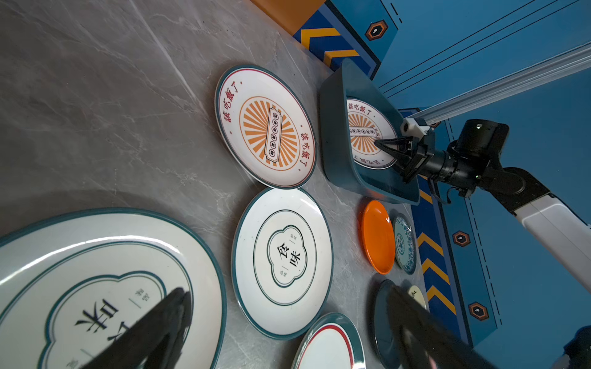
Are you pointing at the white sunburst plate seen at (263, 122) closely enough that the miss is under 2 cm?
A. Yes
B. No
B

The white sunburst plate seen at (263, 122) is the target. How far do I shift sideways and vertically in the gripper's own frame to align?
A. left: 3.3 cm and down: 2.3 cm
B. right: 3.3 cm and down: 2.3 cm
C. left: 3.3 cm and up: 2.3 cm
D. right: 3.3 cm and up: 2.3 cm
C

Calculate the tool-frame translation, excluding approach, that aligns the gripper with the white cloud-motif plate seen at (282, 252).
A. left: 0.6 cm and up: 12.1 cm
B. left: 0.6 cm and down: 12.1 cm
B

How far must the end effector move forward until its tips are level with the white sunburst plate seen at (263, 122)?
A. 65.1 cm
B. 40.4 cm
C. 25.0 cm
C

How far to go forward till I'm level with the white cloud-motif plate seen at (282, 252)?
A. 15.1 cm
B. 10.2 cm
A

